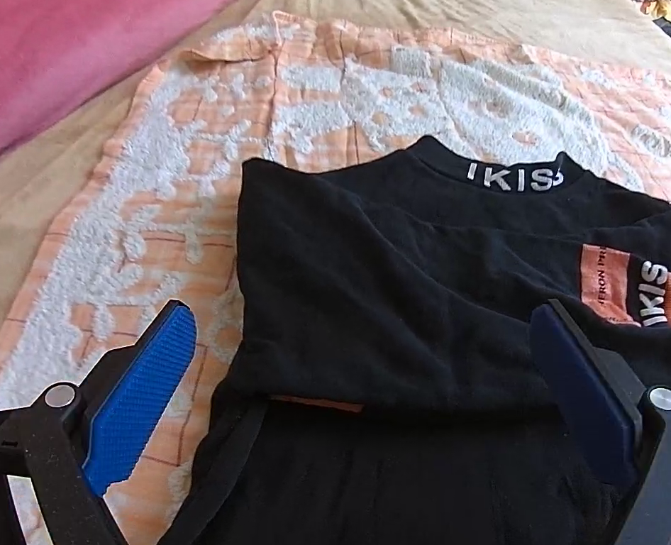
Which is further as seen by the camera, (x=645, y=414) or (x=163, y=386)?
(x=163, y=386)

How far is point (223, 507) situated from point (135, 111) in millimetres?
370

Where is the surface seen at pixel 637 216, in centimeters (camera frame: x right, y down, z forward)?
(25.3, -3.6, 30.3)

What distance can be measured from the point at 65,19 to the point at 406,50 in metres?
0.394

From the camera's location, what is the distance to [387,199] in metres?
0.305

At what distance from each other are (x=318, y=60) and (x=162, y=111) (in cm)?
18.9

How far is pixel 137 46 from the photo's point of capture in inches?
16.91

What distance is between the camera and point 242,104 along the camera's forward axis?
0.399 metres

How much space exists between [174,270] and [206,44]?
319mm

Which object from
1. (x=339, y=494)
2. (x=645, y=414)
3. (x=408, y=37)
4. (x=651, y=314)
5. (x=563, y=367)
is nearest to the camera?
(x=645, y=414)

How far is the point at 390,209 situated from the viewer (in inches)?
11.05

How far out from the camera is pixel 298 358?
22.1cm

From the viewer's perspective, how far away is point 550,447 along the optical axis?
0.209m

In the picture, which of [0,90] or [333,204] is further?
[0,90]

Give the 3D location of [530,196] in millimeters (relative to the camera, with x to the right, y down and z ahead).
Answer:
(154, -56, 318)

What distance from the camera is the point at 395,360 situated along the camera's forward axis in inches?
8.80

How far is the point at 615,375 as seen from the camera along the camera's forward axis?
7.7 cm

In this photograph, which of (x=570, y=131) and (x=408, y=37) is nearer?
(x=570, y=131)

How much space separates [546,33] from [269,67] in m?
0.483

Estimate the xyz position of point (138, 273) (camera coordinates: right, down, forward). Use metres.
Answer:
(-0.133, 0.005, 0.277)

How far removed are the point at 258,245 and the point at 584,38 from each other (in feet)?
2.323

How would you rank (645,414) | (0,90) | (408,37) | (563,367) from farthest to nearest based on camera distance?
(408,37)
(0,90)
(563,367)
(645,414)

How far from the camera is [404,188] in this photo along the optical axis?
12.20 inches
